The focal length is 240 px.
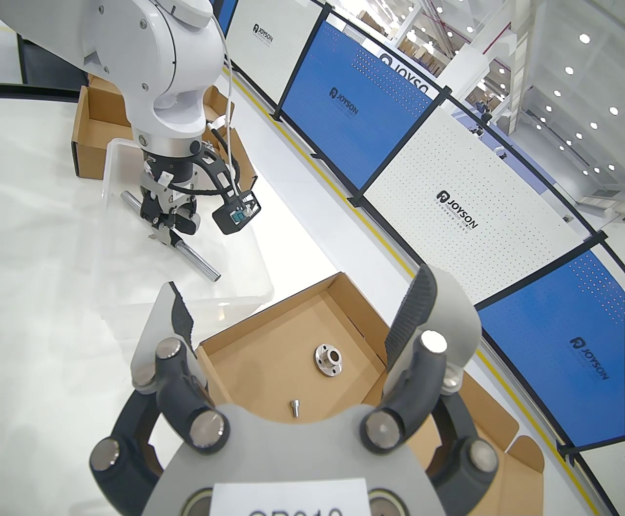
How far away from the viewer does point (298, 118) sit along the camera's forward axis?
5.019ft

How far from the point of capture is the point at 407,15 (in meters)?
3.009

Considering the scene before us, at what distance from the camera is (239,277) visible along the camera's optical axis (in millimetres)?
396

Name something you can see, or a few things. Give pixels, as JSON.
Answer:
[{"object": "clear tray", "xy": [111, 165]}]

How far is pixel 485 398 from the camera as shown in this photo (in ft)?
1.129

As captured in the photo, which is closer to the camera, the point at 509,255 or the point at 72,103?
the point at 72,103

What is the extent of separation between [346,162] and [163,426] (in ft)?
4.794

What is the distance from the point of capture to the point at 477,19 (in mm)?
2809

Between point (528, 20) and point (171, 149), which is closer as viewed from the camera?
point (171, 149)

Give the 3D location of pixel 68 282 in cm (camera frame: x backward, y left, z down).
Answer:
(-26.8, 28.8, 3.6)

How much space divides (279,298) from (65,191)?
373 millimetres

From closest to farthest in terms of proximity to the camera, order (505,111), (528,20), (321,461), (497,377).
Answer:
(321,461) < (497,377) < (528,20) < (505,111)

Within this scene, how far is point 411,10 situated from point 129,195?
4.399 metres

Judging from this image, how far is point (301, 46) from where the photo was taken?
1416 mm

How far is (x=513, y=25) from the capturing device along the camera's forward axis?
2417mm

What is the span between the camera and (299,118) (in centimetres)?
152.3

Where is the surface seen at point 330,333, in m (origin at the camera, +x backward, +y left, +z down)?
(-0.426, -0.042, 0.148)

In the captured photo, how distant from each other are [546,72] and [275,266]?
200.04 inches
